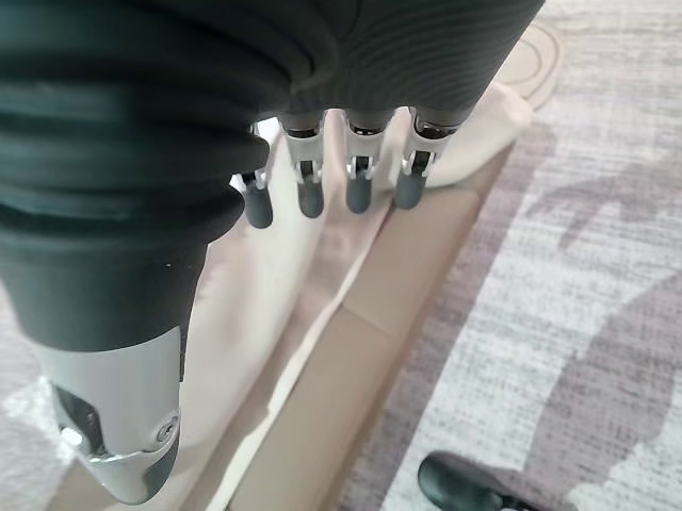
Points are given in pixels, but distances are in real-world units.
how far between pixel (601,423) and pixel (350,35) 628 millimetres
how far between pixel (282,247) and pixel (222,293) 66 millimetres
how far between pixel (77,394) and pixel (599,451) 631 millimetres
depth of pixel (282,247) 293 millimetres
What's farther from the viewpoint: pixel (601,423) or pixel (533,70)? pixel (533,70)
